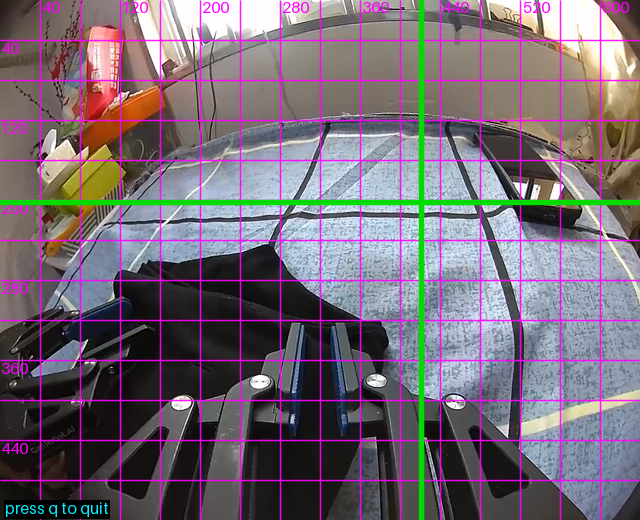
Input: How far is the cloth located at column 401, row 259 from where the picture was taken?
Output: 15.8 centimeters.
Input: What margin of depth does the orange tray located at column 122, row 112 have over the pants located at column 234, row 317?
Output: 28.2 centimeters.
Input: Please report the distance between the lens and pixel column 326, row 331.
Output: 11.9 centimeters.
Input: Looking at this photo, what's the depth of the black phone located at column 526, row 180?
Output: 17.3 centimeters.
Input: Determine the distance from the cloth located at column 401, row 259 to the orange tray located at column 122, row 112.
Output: 69.0 centimeters.
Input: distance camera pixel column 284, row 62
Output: 43.5 centimeters.
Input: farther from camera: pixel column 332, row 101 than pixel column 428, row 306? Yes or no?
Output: Yes.
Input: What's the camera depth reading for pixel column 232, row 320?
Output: 12.6 centimeters.
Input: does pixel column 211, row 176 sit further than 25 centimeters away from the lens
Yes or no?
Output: Yes.
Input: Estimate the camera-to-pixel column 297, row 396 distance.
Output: 7.2 centimeters.
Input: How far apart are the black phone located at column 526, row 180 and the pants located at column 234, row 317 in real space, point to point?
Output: 26.3 centimeters.
